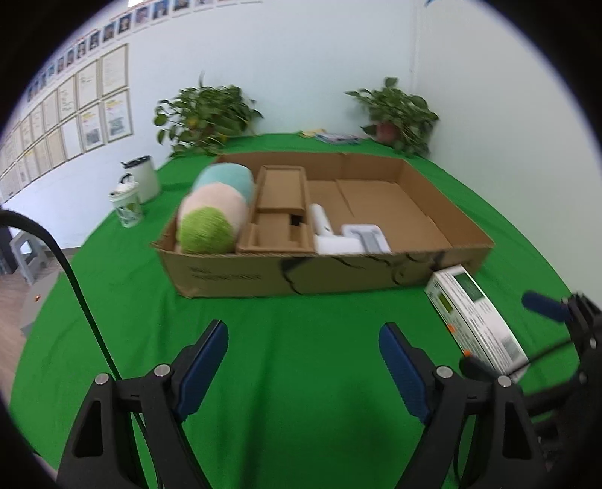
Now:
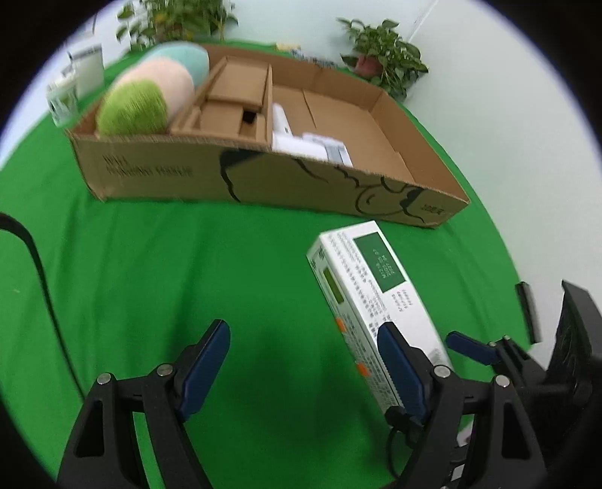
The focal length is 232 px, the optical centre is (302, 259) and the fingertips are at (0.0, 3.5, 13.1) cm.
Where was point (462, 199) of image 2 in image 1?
[485, 245]
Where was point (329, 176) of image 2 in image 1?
[364, 264]
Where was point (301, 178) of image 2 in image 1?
[343, 270]
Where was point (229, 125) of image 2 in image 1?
[281, 233]
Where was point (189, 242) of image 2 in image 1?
[265, 329]
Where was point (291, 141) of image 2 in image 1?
[331, 240]
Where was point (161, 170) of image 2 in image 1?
[237, 276]
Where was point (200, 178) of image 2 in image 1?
[267, 280]
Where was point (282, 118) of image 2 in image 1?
[322, 217]
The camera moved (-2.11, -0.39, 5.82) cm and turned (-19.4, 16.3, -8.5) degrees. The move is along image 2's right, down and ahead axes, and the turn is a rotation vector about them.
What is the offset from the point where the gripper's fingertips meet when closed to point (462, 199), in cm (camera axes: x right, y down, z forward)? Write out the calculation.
Same point in image 1: (485, 245)
Lens distortion: too large to triangulate
Depth ≈ 24.1 cm
Right of the camera ≈ 20.7 cm
Down from the camera ≈ -7.7 cm
Offset = (right, down, depth) - fingertips = (20.7, -7.7, 24.1) - (0.0, 3.5, 13.1) = (20.7, -11.2, 11.0) cm
Between the fingers? no
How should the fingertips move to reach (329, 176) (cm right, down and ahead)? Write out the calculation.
Same point in image 1: (364, 264)
Lens distortion: small
With the camera's turn undone = (364, 264) rotated by (19.4, -16.3, 8.5) degrees = (302, 188)
Shift in x = 302 - 329 = -27 px
Pixels from centre = 302 - 302 = 0 px
Depth = (focal length * move right - pixels from centre * move ahead) / shift = (232 * (-2.11) - 0 * 5.82) / (-27) = (-489.52 - 0) / (-27) = -489.52 / (-27) = 18.1 cm
Right of the camera ≈ 2.2 cm
Down from the camera ≈ -6.8 cm
Offset = (right, down, depth) - fingertips = (2.2, -6.8, 18.1) - (0.0, 3.5, 13.1) = (2.2, -10.3, 5.0) cm
Between the fingers? no
